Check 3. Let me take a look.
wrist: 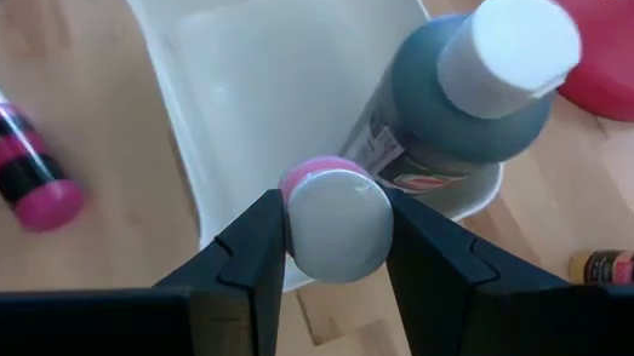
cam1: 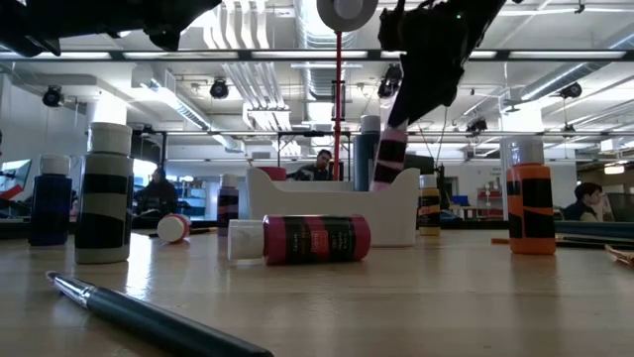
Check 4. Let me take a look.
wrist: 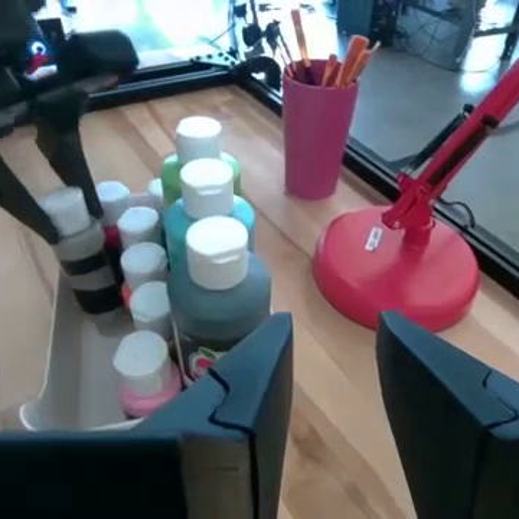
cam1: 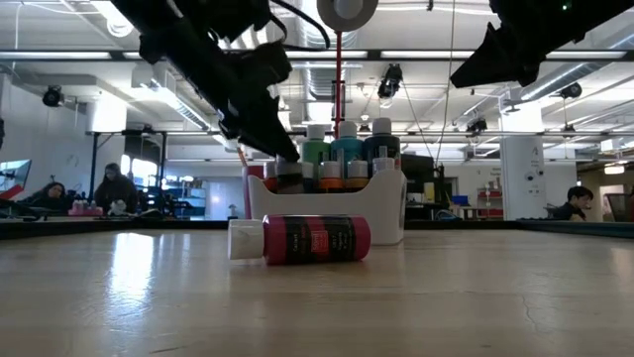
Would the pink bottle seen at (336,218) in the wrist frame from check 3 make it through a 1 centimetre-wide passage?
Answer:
No.
